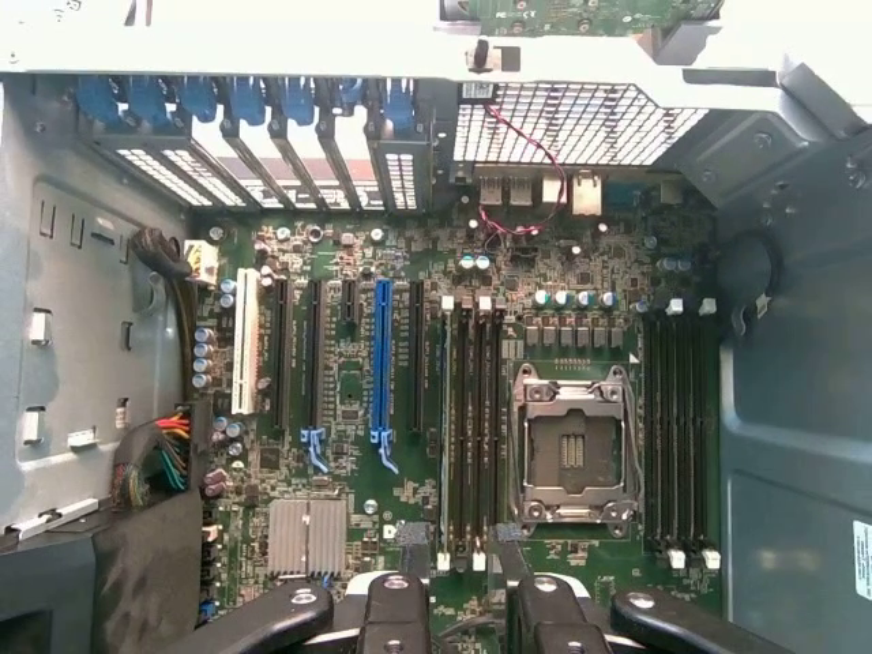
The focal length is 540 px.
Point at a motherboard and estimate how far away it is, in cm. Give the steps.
Location: (440, 371)
Opposite edges: (215, 417), (716, 399)
Span in the image = √((716 - 215)² + (417 - 399)²) = 501 px
Real span ≈ 30.7 cm
Distance = focal length × real span / span in the image = 540 × 30.7 / 501 = 33.1 cm
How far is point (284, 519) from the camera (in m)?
0.314
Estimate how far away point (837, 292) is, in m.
0.240
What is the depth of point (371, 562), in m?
0.322
